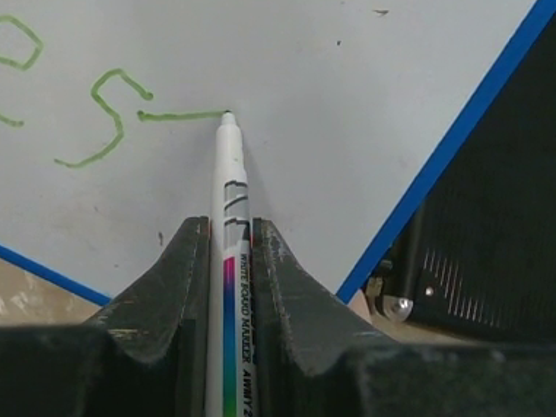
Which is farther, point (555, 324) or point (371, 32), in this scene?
point (555, 324)

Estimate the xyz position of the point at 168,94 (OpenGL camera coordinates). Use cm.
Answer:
(-3.5, 3.6, -17.8)

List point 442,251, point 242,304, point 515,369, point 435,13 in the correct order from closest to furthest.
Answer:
point 515,369 → point 242,304 → point 435,13 → point 442,251

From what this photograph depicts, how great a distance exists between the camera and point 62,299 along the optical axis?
39.9 centimetres

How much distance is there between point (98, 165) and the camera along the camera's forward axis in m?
0.194

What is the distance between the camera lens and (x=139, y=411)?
0.046 meters

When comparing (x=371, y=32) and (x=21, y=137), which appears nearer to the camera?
(x=371, y=32)

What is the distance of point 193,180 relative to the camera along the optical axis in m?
0.191

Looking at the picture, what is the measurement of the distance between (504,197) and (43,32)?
36.5 centimetres

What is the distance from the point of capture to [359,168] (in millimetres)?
182

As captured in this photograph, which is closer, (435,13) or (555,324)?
(435,13)

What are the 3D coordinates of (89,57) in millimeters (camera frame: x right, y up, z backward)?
(-60, 48, -175)

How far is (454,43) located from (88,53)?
110 millimetres

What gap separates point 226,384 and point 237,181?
0.207 ft

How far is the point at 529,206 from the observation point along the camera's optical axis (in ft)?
1.468

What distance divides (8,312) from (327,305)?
1.178ft

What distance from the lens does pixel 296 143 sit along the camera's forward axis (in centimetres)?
18.1

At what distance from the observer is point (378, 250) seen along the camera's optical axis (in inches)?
7.72

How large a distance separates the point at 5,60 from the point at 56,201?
5.3cm

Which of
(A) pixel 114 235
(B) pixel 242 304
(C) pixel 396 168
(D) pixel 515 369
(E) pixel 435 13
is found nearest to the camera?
(D) pixel 515 369

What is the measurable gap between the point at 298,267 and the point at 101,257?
0.409ft

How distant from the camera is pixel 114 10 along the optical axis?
6.57 inches

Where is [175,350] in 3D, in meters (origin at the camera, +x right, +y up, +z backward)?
(-0.012, -0.017, -0.069)
